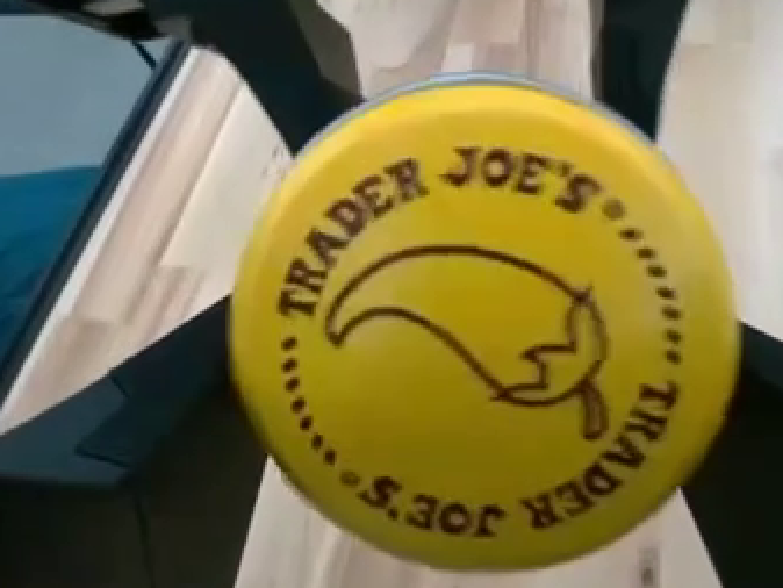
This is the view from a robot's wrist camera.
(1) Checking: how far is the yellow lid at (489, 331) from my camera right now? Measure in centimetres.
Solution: That's 7.0cm.
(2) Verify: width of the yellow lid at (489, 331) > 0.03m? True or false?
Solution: True.
